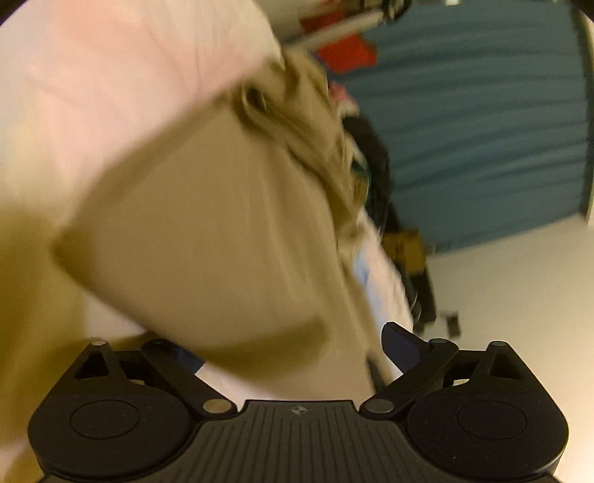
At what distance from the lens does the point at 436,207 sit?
67.64 inches

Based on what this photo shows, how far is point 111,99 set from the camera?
0.315ft

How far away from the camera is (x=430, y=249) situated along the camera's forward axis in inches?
65.11

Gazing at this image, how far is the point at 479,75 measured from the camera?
101.7 cm

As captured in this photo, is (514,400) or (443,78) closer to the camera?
(514,400)

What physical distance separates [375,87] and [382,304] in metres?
1.21

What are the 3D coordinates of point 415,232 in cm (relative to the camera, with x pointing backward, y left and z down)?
(-173.6, -76.7, -18.7)

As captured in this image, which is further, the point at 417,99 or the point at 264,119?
the point at 417,99

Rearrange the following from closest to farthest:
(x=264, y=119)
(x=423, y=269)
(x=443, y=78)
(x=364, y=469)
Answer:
1. (x=364, y=469)
2. (x=264, y=119)
3. (x=443, y=78)
4. (x=423, y=269)

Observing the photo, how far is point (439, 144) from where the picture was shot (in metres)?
1.39

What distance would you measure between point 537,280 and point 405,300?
5.038 ft

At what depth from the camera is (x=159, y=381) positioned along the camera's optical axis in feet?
0.24

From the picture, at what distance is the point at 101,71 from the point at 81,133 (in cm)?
4.3

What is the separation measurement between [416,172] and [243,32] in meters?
1.54

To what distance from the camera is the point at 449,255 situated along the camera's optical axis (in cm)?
201.0

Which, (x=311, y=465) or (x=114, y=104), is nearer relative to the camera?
(x=311, y=465)

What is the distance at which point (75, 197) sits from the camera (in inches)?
3.20

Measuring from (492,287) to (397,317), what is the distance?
150.3 cm

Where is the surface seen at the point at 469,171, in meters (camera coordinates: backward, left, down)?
(-1.475, -1.088, -0.568)

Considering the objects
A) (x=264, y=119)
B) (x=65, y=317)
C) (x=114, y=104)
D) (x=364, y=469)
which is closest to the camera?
(x=364, y=469)

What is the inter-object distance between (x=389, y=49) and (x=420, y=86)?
263 millimetres

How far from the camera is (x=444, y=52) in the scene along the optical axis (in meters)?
0.98

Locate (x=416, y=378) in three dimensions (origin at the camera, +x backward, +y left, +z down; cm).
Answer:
(-7.1, -3.4, 3.5)
